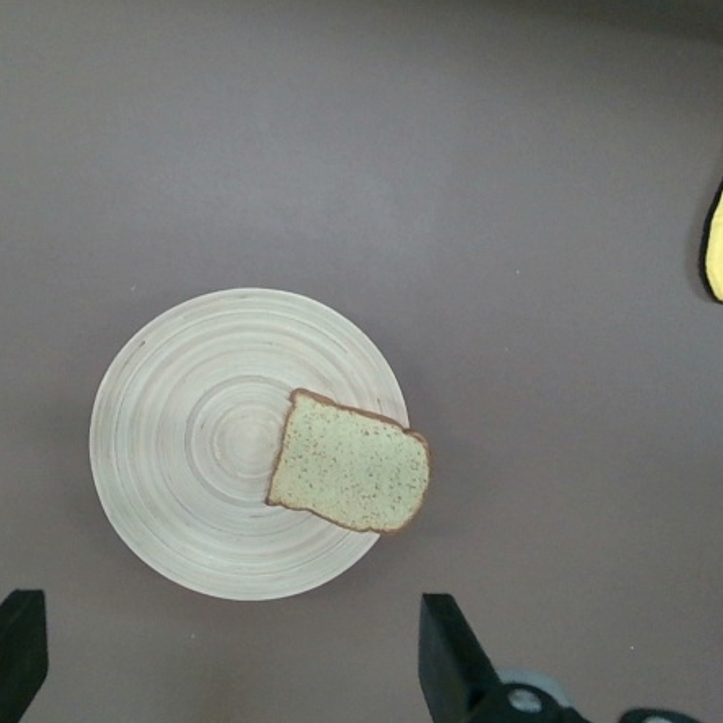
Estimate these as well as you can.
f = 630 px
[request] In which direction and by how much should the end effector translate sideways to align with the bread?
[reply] Right 3.1 inches
